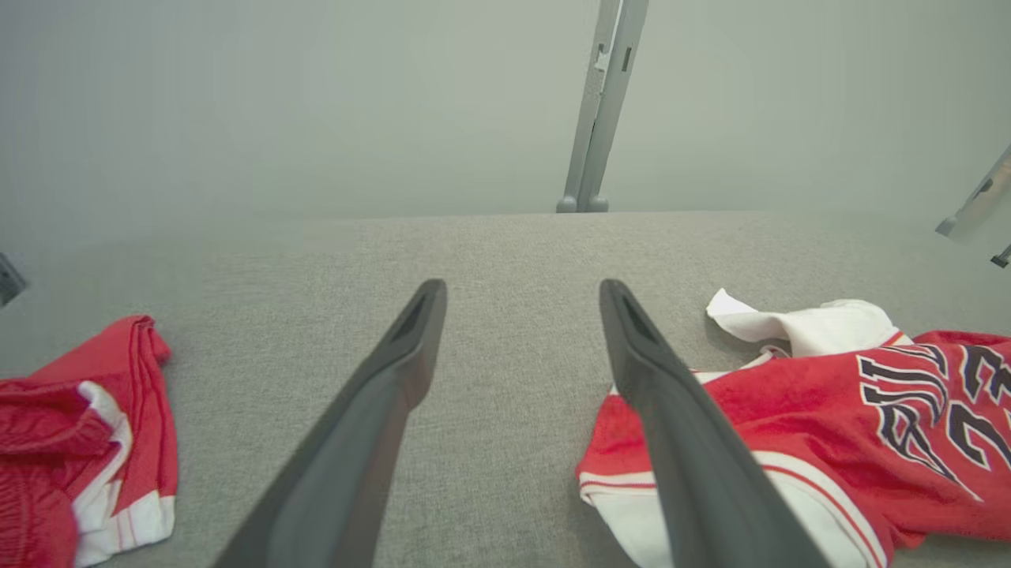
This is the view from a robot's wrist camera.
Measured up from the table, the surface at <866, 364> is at 4.8cm.
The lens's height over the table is 19.8cm.
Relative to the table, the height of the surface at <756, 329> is 2.6cm.
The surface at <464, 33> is 13.4cm above the table.
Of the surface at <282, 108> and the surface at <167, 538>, the surface at <282, 108> is higher.
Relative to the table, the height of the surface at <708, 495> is 14.0cm.
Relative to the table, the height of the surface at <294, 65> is 8.9cm.
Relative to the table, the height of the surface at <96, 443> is 1.6cm.
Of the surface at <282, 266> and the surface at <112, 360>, the surface at <282, 266> is lower.
